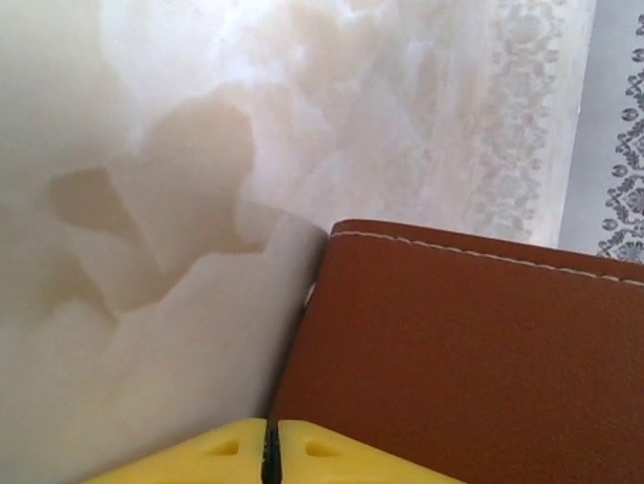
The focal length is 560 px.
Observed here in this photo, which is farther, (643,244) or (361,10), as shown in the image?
(643,244)

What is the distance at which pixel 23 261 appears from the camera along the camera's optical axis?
57 millimetres

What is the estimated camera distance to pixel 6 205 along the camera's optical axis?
0.179ft

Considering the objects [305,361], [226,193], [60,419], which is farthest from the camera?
[305,361]

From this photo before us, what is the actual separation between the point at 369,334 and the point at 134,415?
0.046 metres

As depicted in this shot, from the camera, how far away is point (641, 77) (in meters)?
0.603

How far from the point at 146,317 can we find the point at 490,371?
5.7 cm

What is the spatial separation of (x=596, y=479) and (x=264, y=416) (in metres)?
0.057

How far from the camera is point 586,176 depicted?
0.643m

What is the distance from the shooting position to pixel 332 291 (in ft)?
0.365

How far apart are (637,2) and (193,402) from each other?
0.662 m

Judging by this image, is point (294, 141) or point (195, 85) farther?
point (294, 141)

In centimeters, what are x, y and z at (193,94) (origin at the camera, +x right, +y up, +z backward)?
(-1.8, 2.1, -7.7)

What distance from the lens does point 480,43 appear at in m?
0.208

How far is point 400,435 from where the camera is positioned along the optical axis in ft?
0.321

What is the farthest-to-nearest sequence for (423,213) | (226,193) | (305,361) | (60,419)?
(423,213) → (305,361) → (226,193) → (60,419)

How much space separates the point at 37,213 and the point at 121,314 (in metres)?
0.019

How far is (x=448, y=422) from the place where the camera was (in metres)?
0.097

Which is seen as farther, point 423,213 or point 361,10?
point 423,213

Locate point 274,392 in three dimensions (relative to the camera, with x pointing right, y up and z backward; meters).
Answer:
(-0.010, -0.030, -0.113)

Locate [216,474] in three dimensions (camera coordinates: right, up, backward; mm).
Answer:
(-13, -30, -70)

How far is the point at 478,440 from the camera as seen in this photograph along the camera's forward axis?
94 millimetres

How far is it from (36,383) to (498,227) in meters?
0.266
